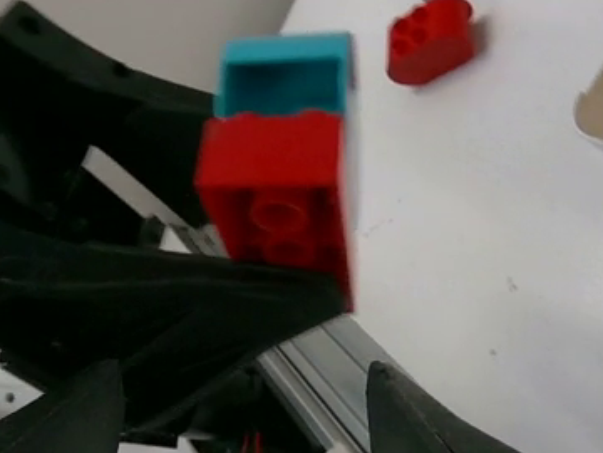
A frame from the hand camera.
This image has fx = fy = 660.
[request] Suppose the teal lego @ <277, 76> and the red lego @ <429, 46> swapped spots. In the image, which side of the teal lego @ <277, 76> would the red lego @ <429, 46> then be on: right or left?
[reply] left
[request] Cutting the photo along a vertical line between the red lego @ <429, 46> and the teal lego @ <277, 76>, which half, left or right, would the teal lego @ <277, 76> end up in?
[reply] left
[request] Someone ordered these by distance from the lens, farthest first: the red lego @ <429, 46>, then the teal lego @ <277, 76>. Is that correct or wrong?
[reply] correct
